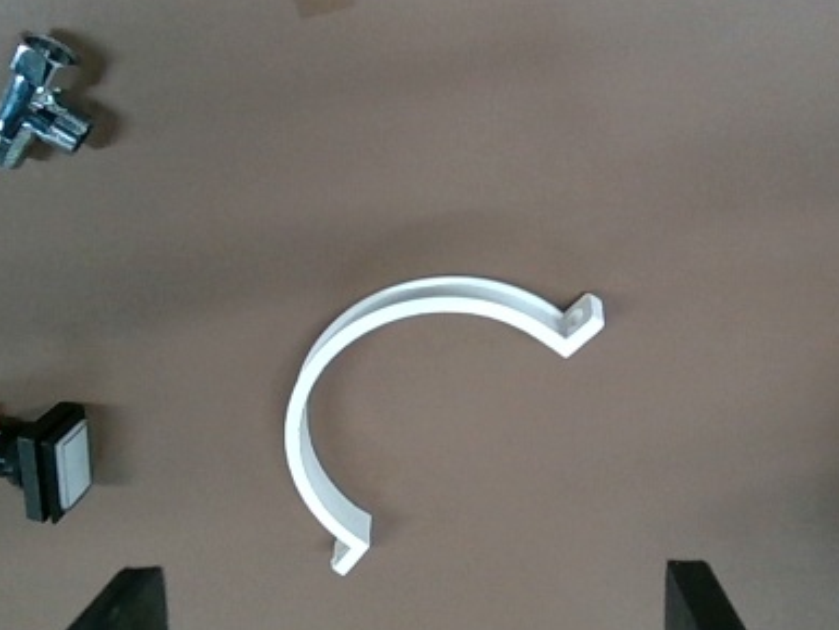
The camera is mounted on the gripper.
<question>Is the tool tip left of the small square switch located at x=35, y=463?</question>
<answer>no</answer>
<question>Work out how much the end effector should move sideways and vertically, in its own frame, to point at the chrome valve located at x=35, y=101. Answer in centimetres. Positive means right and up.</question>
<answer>-17.1, 11.2</answer>
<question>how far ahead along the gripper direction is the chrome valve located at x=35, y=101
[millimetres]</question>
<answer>192</answer>
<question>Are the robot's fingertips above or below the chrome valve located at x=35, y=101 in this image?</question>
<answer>below</answer>
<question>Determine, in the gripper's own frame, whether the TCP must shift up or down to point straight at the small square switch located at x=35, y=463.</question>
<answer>down</answer>
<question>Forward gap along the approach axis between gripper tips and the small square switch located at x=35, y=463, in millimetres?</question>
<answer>227</answer>
